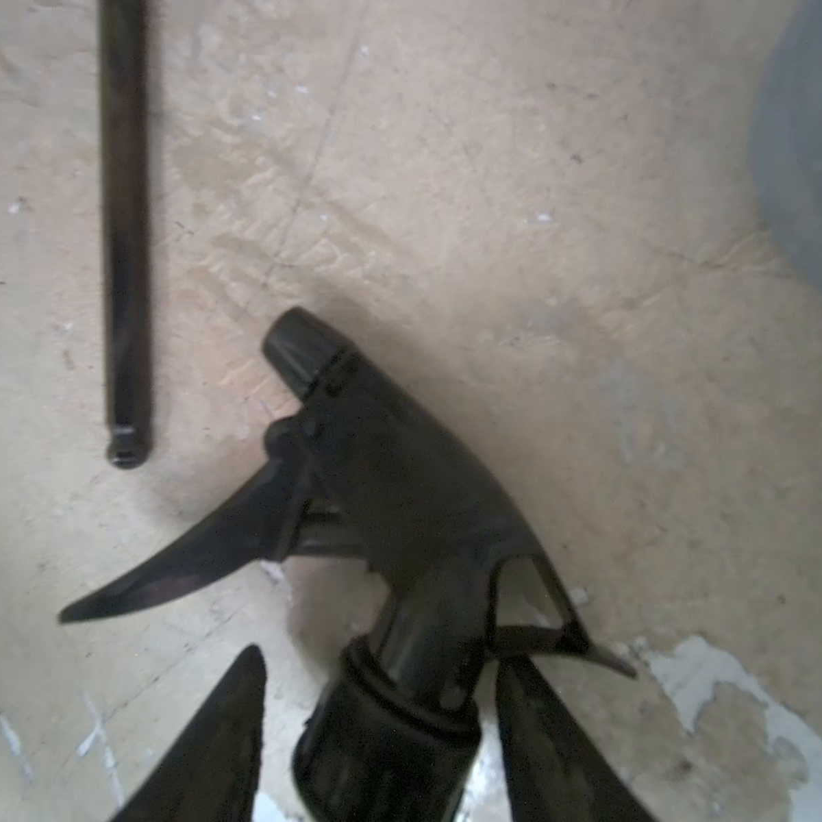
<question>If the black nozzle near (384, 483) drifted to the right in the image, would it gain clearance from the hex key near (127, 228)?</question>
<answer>Yes.</answer>
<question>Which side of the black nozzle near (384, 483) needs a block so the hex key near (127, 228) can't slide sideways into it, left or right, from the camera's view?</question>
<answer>Left.</answer>
